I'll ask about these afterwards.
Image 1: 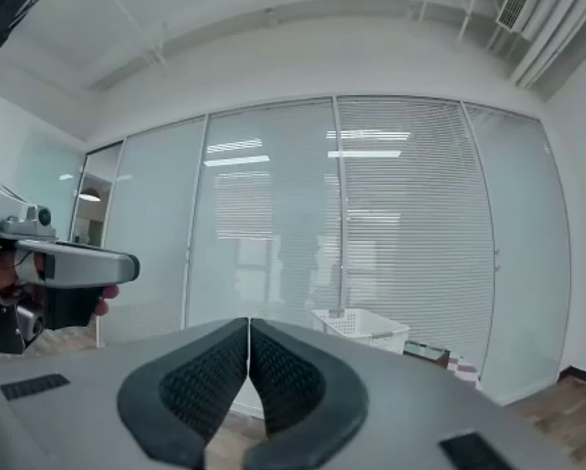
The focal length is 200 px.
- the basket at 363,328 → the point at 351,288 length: 0.3 m
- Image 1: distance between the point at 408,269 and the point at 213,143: 1.7 m
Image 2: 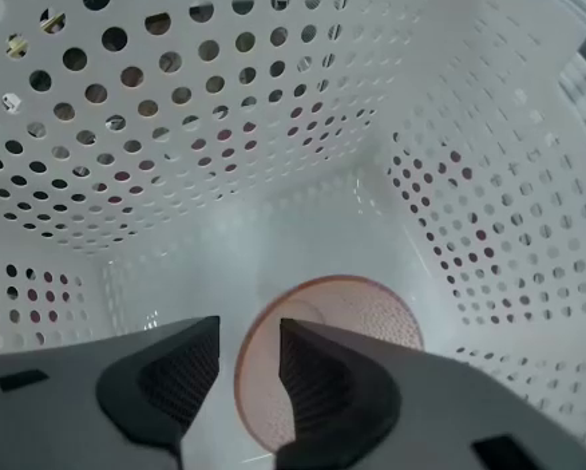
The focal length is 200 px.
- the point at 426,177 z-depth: 0.2 m
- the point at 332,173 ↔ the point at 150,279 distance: 0.2 m
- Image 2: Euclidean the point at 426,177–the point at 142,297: 0.3 m
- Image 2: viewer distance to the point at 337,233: 0.2 m
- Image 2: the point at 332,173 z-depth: 0.2 m
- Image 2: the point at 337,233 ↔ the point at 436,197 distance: 0.1 m
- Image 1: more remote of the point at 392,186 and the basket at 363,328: the point at 392,186
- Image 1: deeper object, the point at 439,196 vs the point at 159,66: the point at 159,66
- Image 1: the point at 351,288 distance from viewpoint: 1.3 m
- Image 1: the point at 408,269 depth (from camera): 1.2 m
